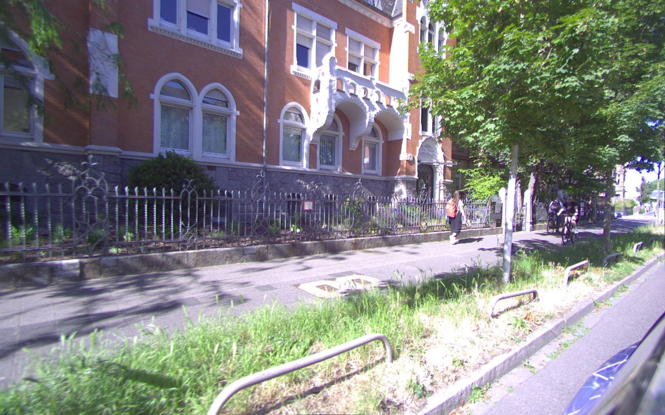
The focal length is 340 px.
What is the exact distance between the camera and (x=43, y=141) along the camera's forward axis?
941cm

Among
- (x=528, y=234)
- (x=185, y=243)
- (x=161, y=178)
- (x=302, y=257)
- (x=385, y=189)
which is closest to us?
(x=185, y=243)

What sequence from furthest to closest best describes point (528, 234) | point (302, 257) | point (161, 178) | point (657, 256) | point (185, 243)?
point (528, 234)
point (657, 256)
point (161, 178)
point (302, 257)
point (185, 243)

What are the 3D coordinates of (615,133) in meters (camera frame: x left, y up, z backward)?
(-7.48, 1.76, -8.94)

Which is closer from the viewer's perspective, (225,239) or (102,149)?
(225,239)

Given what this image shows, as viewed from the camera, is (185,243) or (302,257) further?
(302,257)

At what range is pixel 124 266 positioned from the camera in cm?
554

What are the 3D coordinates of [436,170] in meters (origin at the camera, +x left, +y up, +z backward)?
(-6.35, 1.88, -20.21)

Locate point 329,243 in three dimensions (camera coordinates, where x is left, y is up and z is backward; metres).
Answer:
(-0.03, -0.93, -8.35)

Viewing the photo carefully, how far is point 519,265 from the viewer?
711 centimetres

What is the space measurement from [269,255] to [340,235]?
2.42 metres

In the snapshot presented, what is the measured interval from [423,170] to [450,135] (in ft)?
42.4

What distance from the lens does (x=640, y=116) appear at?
8.58m

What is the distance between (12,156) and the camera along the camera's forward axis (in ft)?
29.6

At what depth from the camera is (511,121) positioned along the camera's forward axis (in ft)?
15.9

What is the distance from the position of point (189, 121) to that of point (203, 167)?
1612 mm

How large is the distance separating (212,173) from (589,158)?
11526 mm

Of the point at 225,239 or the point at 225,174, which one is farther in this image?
the point at 225,174

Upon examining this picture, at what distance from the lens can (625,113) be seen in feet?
27.7

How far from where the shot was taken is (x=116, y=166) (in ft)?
32.7

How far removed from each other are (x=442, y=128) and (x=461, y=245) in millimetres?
4752

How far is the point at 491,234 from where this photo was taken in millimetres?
13698

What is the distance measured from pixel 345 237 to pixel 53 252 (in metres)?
5.87
